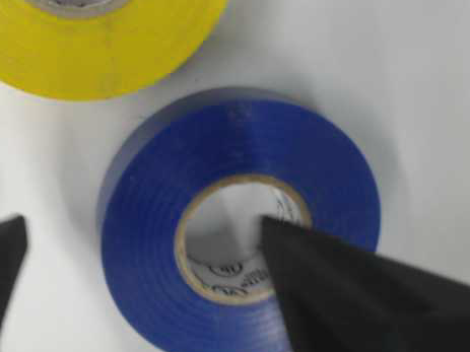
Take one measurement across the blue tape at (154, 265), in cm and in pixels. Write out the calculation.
Real span ~ 7.6 cm
Edges: (136, 329), (318, 114)
Apparent span = sqrt((318 - 136)**2 + (329 - 114)**2) = 282 px
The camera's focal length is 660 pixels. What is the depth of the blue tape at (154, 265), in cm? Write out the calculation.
Distance from the camera = focal length * real span / apparent span = 660 * 7.6 / 282 = 17.8 cm
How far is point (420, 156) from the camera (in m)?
0.198
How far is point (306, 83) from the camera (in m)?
0.187
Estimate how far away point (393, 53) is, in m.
0.187
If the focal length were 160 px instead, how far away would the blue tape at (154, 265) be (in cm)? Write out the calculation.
Distance from the camera = focal length * real span / apparent span = 160 * 7.6 / 282 = 4.3 cm
